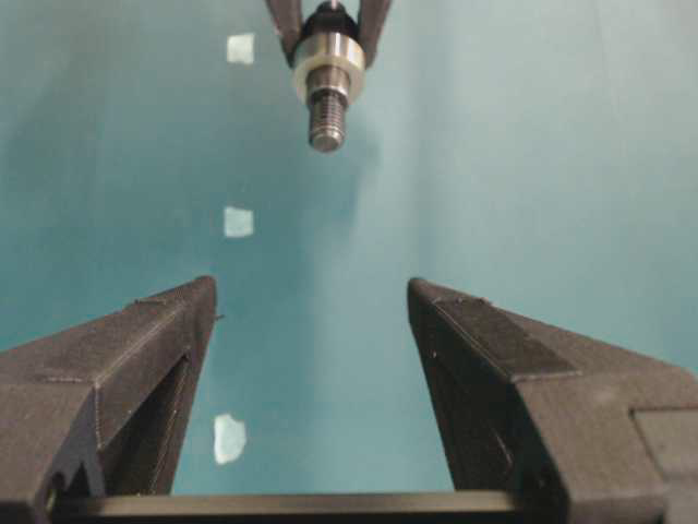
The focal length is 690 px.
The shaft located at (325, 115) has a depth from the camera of 20 centimetres.
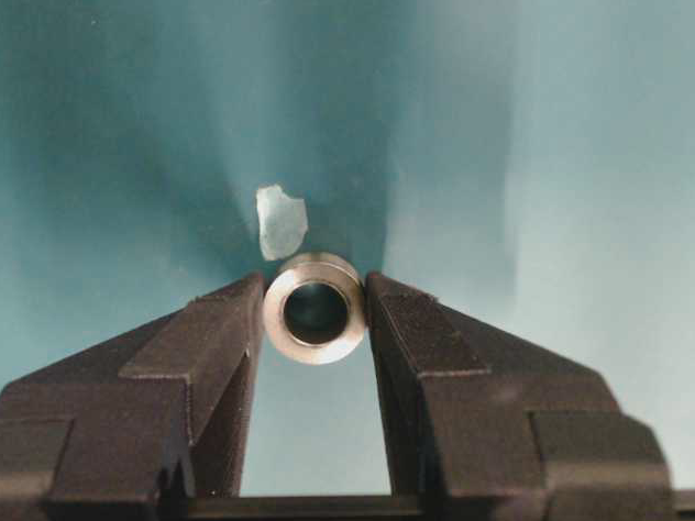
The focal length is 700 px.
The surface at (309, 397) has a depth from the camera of 18 centimetres.
